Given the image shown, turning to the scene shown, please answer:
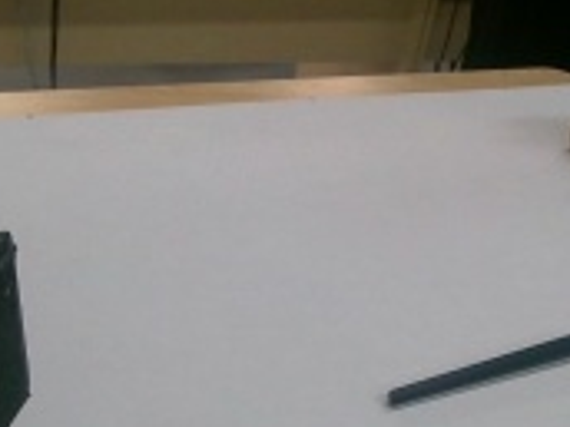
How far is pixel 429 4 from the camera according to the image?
6.589ft

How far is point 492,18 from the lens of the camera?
1.656 m

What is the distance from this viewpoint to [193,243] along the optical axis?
323mm

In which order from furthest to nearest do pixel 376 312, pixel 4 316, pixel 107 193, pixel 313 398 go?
pixel 107 193 > pixel 376 312 > pixel 313 398 > pixel 4 316

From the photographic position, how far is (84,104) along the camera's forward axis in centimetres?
52.1

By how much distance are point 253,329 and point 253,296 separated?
2.2 centimetres

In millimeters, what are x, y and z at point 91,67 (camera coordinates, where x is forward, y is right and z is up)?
(1694, -454, 339)

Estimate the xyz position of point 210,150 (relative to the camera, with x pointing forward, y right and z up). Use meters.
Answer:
(0.419, -0.043, 0.036)

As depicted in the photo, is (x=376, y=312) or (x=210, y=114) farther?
(x=210, y=114)

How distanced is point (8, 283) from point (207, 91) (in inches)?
19.62

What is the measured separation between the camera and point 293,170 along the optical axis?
412 mm

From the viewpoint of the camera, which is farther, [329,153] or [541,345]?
[329,153]

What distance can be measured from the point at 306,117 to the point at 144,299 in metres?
0.246

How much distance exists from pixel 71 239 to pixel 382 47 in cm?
182.6

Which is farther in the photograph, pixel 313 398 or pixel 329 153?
pixel 329 153

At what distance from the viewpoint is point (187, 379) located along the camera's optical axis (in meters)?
0.243

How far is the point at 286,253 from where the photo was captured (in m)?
0.328

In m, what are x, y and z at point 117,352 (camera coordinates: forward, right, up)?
(0.249, -0.059, -0.049)

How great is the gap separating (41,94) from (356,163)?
0.236 metres

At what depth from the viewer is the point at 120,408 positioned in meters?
0.225

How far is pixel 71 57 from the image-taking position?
163.2 cm

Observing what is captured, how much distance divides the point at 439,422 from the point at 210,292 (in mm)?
104

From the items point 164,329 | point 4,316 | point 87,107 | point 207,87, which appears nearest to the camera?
point 4,316
